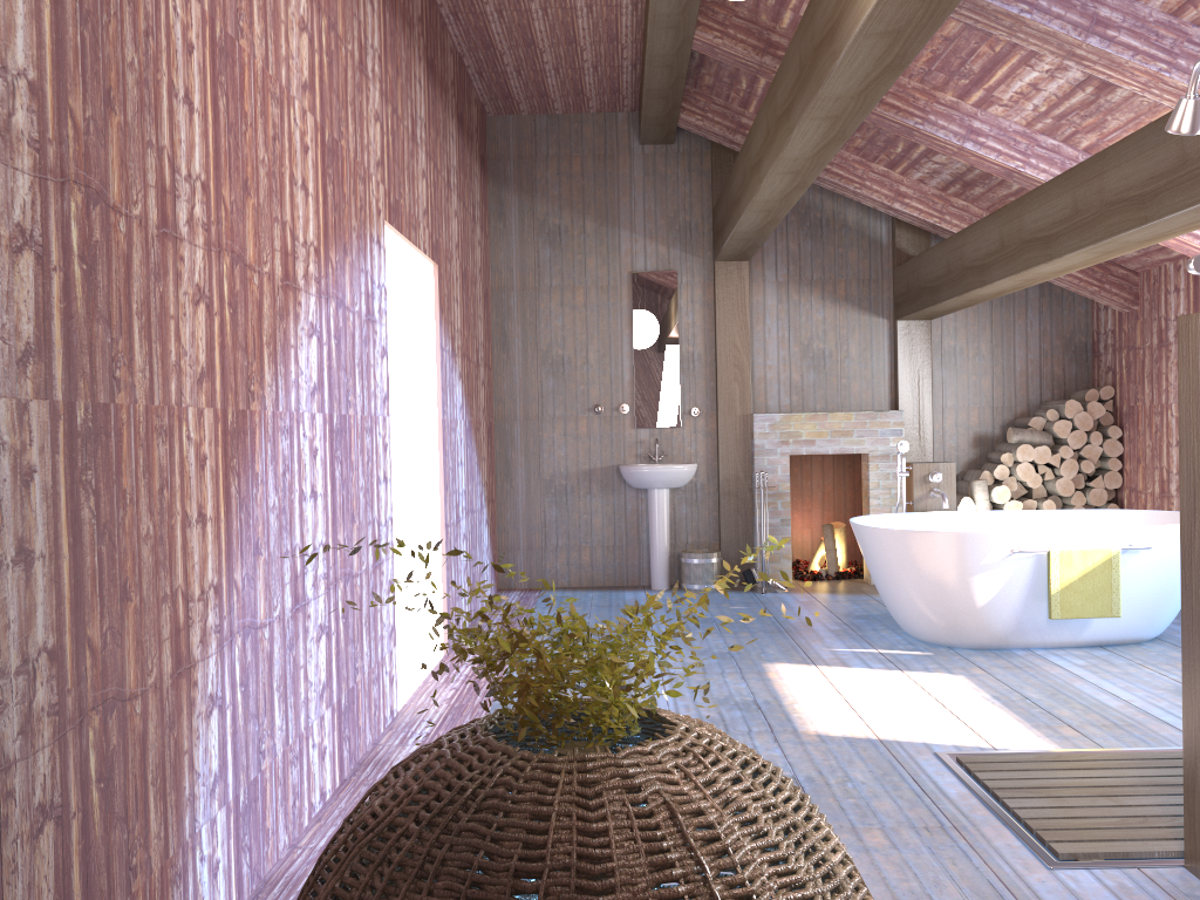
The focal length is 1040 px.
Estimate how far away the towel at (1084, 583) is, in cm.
524.1
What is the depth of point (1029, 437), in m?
7.519
